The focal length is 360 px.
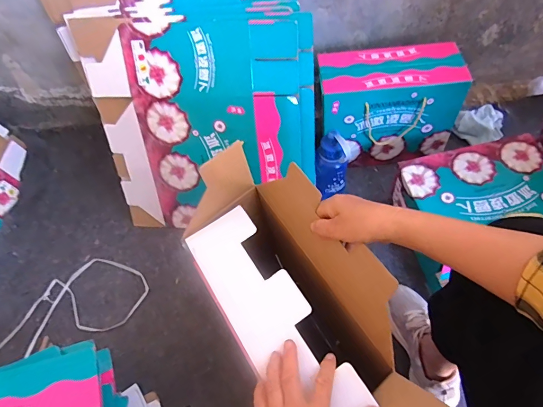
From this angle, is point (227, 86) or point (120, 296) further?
point (120, 296)

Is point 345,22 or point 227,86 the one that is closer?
point 227,86

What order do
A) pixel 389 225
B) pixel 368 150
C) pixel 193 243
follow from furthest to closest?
pixel 368 150
pixel 193 243
pixel 389 225

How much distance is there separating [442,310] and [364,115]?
0.555 m

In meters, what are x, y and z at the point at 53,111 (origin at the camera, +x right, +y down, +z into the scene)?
(-0.610, -0.254, 1.108)

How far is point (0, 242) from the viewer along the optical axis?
3.191 feet

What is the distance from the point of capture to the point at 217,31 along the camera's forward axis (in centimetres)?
75.7

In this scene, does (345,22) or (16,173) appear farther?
(16,173)

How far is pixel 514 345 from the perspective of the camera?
15.02 inches

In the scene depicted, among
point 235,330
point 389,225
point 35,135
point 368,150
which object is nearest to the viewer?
point 389,225

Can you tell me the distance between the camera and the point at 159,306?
0.861 meters

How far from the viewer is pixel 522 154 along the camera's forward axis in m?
0.808

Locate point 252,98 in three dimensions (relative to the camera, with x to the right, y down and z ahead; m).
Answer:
(-0.036, -0.217, 0.786)

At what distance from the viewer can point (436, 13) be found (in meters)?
0.929

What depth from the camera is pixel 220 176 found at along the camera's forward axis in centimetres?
48.9

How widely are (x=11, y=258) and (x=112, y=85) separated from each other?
53.4 centimetres

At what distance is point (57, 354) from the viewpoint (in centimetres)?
60.1

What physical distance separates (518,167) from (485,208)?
0.151 metres

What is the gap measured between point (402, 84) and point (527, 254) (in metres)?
0.620

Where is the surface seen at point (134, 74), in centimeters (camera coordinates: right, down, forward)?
(-28.4, -26.9, 81.7)

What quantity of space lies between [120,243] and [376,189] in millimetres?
700

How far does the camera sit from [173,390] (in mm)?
753

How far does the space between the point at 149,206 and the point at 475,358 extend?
0.805m
